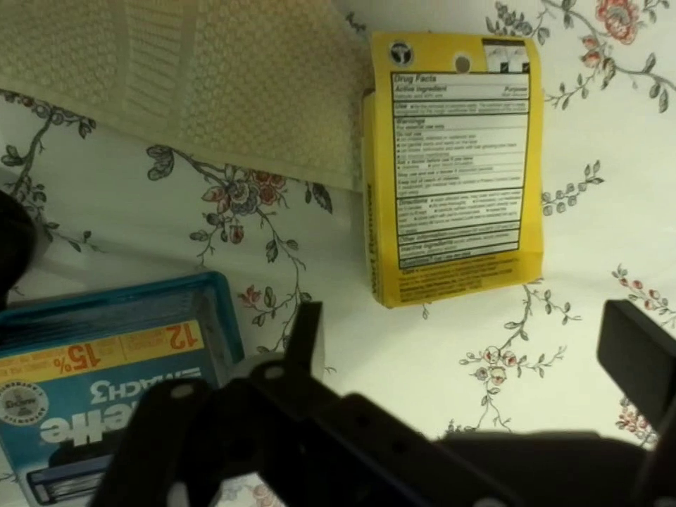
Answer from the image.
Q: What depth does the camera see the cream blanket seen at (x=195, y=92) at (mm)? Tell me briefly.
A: The range from the camera to the cream blanket seen at (x=195, y=92) is 211 millimetres.
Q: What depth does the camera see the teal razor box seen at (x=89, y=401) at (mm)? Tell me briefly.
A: The range from the camera to the teal razor box seen at (x=89, y=401) is 220 millimetres.
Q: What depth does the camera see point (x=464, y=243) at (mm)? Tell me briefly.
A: The range from the camera to point (x=464, y=243) is 228 millimetres.
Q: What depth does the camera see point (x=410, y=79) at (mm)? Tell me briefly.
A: The range from the camera to point (x=410, y=79) is 204 millimetres.
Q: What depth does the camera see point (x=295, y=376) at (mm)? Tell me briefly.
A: The range from the camera to point (x=295, y=376) is 114 millimetres.
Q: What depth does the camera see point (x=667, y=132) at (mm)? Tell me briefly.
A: The range from the camera to point (x=667, y=132) is 252 millimetres.
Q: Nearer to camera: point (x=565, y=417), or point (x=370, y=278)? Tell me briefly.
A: Checking point (x=565, y=417) against point (x=370, y=278), the one with less depth is point (x=370, y=278).
